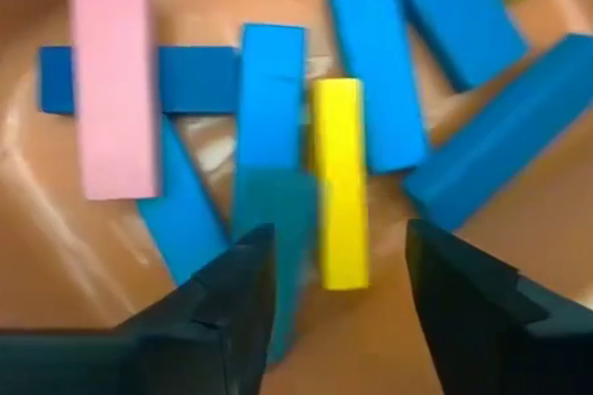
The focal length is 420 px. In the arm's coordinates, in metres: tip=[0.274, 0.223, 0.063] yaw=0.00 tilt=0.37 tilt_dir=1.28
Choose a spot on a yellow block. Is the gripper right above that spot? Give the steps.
Yellow block: pixel (337, 93)
Where the gripper would land: (317, 230)
Offset right in the picture ~ 0.007 m
Offset up in the picture ~ 0.047 m
Picture right, in the arm's axes = (cos(yaw), sin(yaw)) = (cos(0.00), sin(0.00)) = (1.000, 0.000)
Picture up, in the arm's axes = (-sin(yaw), cos(yaw)) = (0.000, 1.000)
Move = offset right * picture right + offset up * picture up = 0.007 * (1.000, 0.000) + 0.047 * (0.000, 1.000) = (0.007, 0.047) m
Goal = tip + move = (0.274, 0.223) + (0.007, 0.047) = (0.281, 0.270) m
Distance to move = sqrt(0.007**2 + 0.047**2) = 0.048 m
Lined up (within 0.02 m)? 0.048 >= 0.02, so no
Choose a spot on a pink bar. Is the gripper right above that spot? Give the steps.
Pink bar: pixel (114, 48)
Where the gripper would land: (317, 230)
Offset right in the picture ~ -0.067 m
Offset up in the picture ~ 0.060 m
Picture right, in the arm's axes = (cos(yaw), sin(yaw)) = (cos(0.00), sin(0.00)) = (1.000, 0.000)
Picture up, in the arm's axes = (-sin(yaw), cos(yaw)) = (0.000, 1.000)
Move = offset right * picture right + offset up * picture up = -0.067 * (1.000, 0.000) + 0.060 * (0.000, 1.000) = (-0.067, 0.060) m
Goal = tip + move = (0.274, 0.223) + (-0.067, 0.060) = (0.207, 0.283) m
Distance to move = sqrt((-0.067)**2 + 0.060**2) = 0.090 m
Lined up (within 0.02 m)? 0.090 >= 0.02, so no
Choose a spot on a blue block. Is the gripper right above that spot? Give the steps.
Blue block: pixel (473, 164)
Where the gripper would land: (317, 230)
Offset right in the picture ~ 0.057 m
Offset up in the picture ~ 0.022 m
Picture right, in the arm's axes = (cos(yaw), sin(yaw)) = (cos(0.00), sin(0.00)) = (1.000, 0.000)
Picture up, in the arm's axes = (-sin(yaw), cos(yaw)) = (0.000, 1.000)
Move = offset right * picture right + offset up * picture up = 0.057 * (1.000, 0.000) + 0.022 * (0.000, 1.000) = (0.057, 0.022) m
Goal = tip + move = (0.274, 0.223) + (0.057, 0.022) = (0.331, 0.245) m
Distance to move = sqrt(0.057**2 + 0.022**2) = 0.061 m
Lined up (within 0.02 m)? 0.061 >= 0.02, so no
